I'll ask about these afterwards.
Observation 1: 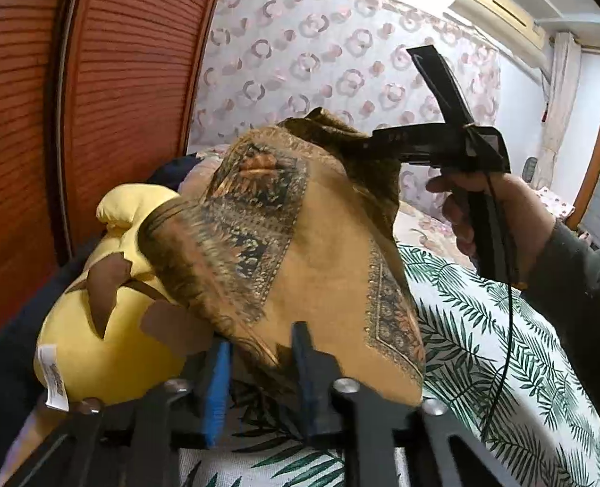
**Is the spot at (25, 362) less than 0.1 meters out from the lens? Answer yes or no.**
No

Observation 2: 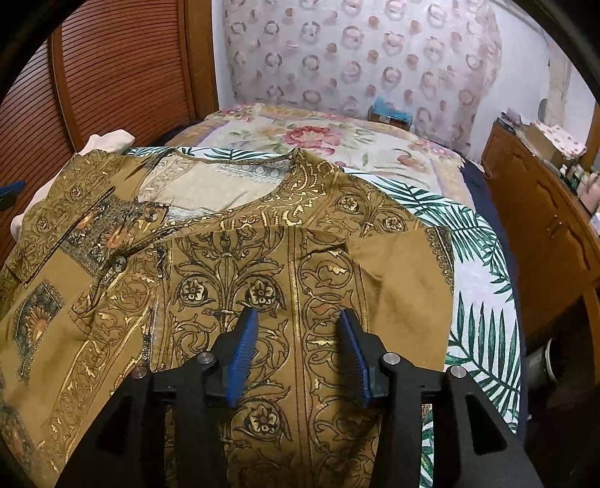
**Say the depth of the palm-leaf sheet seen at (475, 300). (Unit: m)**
0.145

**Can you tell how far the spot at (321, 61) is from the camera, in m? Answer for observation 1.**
1.723

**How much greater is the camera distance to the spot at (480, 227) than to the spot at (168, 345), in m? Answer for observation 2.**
0.087

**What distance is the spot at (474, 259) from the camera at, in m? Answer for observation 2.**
0.172

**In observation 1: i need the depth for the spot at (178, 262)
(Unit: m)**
0.103

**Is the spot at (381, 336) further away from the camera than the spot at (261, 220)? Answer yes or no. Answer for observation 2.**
No

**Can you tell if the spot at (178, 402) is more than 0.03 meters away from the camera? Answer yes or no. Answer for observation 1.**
Yes

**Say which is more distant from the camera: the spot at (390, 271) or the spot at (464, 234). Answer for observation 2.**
spot at (464, 234)

